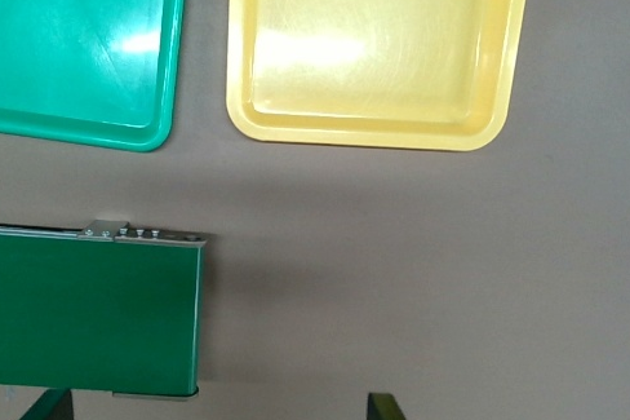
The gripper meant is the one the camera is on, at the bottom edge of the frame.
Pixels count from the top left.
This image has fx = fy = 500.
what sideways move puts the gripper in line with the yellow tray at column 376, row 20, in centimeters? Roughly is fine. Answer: right 13 centimeters
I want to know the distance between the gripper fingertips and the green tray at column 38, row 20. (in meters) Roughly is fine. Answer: 0.44 meters
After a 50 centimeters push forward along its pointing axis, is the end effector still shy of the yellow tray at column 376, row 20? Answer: nope
